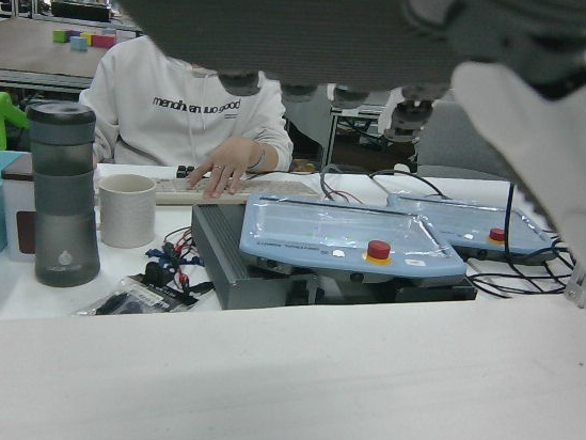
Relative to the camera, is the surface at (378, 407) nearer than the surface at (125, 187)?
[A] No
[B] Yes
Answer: B
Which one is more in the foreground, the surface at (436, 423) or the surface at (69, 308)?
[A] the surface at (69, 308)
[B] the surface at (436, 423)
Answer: B
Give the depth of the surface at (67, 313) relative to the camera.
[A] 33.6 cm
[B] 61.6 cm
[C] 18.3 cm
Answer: B
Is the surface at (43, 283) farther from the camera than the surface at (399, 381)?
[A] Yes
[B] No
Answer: A
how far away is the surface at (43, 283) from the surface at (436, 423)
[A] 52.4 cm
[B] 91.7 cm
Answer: A
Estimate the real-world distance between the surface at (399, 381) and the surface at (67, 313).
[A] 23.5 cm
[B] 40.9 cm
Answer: B
